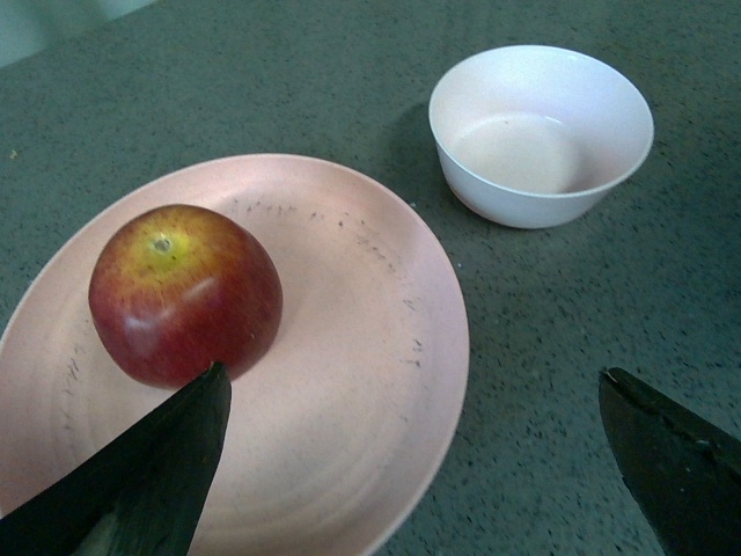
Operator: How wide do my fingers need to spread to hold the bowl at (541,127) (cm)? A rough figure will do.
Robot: Approximately 12cm.
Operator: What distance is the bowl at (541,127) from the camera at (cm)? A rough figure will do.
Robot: 30cm or so.
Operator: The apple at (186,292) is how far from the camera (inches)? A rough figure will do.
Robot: Close to 7in.
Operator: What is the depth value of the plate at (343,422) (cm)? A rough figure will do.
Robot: It's 21cm away.
